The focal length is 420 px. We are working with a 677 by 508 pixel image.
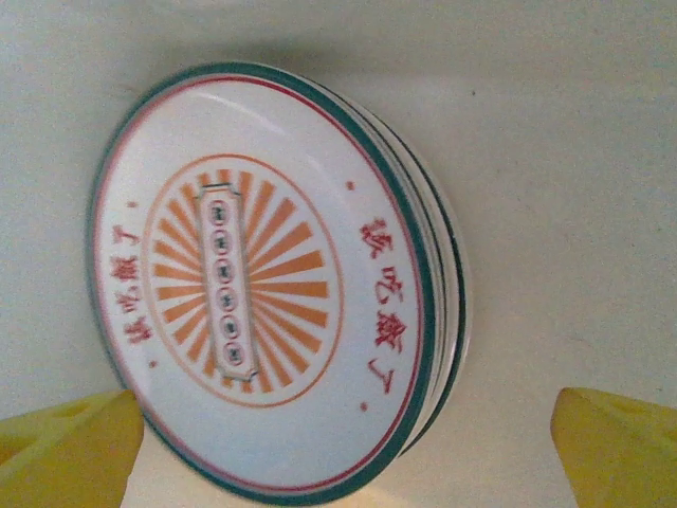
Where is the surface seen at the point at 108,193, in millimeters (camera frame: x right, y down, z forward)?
(-116, -33, 205)

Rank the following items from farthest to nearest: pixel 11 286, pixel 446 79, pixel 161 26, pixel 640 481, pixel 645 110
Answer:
pixel 11 286
pixel 161 26
pixel 446 79
pixel 645 110
pixel 640 481

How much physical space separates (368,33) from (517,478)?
7.61 inches

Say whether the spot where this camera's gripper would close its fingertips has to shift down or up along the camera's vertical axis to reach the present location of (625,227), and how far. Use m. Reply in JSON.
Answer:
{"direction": "up", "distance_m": 0.045}

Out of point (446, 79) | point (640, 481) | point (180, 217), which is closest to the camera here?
point (640, 481)

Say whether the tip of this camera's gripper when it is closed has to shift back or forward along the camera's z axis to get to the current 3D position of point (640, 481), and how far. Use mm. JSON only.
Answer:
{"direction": "back", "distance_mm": 25}

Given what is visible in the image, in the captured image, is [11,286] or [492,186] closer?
[492,186]

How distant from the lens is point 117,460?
3.37 inches

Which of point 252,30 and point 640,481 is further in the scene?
point 252,30

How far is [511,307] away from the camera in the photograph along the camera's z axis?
15.9cm

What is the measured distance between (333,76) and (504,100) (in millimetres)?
73

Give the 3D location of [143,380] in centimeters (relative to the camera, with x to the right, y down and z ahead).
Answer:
(-10.1, 6.3, 21.1)

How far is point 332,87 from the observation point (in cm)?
18.2

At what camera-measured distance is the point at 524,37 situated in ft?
0.472

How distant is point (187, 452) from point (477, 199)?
176mm

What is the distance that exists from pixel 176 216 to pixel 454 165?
12.5 cm

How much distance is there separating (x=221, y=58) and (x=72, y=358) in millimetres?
263

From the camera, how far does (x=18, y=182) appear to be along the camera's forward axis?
32.2 centimetres

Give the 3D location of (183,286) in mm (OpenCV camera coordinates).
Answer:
(-74, 13, 196)

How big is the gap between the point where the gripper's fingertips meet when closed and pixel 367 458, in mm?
70

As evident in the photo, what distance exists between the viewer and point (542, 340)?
0.156 meters

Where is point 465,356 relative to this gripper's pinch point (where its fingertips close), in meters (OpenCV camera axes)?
(0.049, 0.005, 0.074)

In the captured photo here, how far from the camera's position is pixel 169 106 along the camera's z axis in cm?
17.3

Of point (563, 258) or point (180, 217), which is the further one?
point (180, 217)

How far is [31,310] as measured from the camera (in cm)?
34.6

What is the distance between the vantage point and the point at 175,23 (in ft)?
0.724

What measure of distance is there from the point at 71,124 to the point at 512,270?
0.293m
